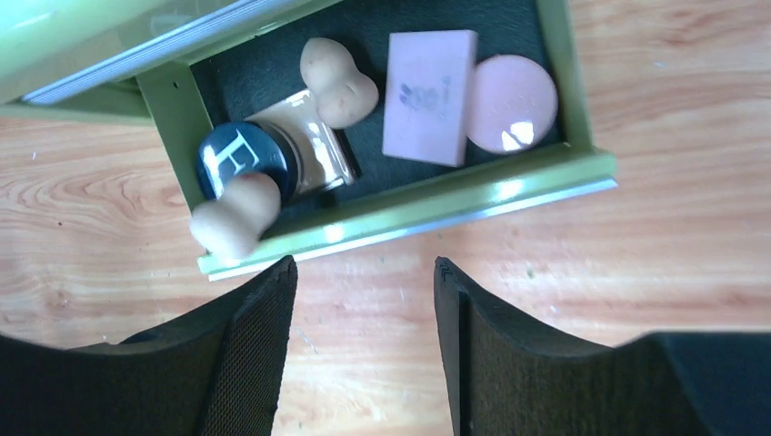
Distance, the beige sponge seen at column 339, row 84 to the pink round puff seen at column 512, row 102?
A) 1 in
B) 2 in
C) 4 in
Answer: C)
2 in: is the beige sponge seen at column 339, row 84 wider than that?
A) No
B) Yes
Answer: A)
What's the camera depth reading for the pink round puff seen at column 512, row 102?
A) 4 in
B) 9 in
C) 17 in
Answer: B)
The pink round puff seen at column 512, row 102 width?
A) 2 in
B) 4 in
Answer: A)
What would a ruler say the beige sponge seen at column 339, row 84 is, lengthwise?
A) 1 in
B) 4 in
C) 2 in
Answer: C)
